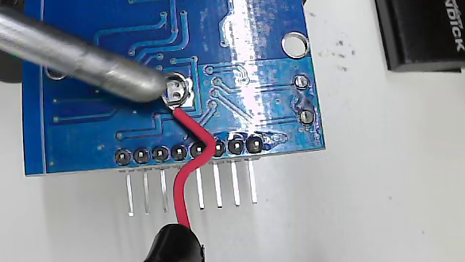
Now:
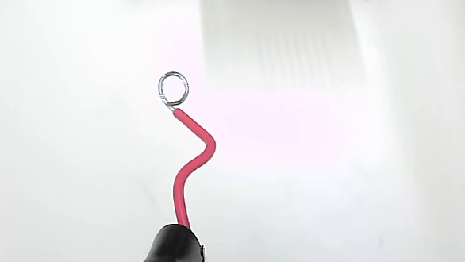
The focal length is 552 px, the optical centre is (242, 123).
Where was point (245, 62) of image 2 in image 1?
[98, 246]
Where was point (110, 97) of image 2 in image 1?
out of view
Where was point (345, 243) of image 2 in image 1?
out of view
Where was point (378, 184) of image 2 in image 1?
out of view
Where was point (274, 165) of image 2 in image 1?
out of view
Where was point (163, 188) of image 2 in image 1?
out of view
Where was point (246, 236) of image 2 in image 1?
out of view
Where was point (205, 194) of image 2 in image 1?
out of view
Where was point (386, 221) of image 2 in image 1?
out of view
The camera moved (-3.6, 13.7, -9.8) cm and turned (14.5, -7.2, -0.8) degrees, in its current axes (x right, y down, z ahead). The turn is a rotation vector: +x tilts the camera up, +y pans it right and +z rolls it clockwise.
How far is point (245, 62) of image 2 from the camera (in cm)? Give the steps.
In image 1: (98, 246)
Lens distortion: too large to triangulate
Estimated depth ~ 30.0 cm
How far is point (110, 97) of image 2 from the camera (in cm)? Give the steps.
In image 1: out of view, so can't triangulate
Estimated depth ~ 29.1 cm
